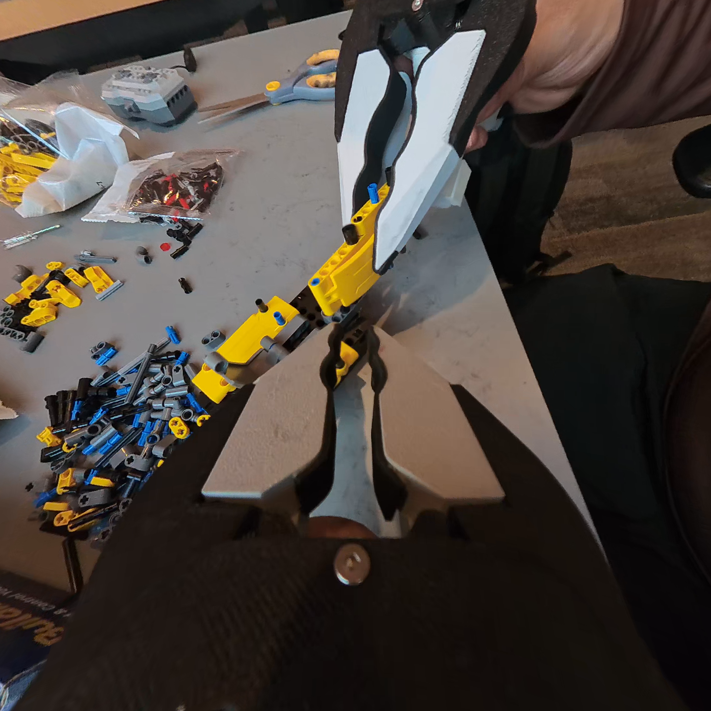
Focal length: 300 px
i need the depth for point (x=685, y=513)
a: 341 millimeters
b: 143 millimeters
c: 526 millimeters
d: 221 millimeters
Answer: d
i need the depth for point (x=100, y=320)
a: 249 millimeters
b: 442 millimeters
Answer: a
i need the depth for point (x=242, y=140)
a: 658 millimeters
b: 1307 millimeters
c: 166 millimeters
d: 331 millimeters
Answer: d
i need the depth for point (x=209, y=74)
a: 406 millimeters
b: 226 millimeters
Answer: a
i need the depth for point (x=592, y=39)
a: 105 millimeters
b: 154 millimeters
c: 71 millimeters
Answer: b
i need the depth for point (x=70, y=448)
a: 394 millimeters
b: 281 millimeters
c: 555 millimeters
d: 199 millimeters
Answer: d
What distance is point (x=518, y=495) from the camera at?
a: 15 millimeters
b: 64 millimeters
c: 31 millimeters
Answer: b
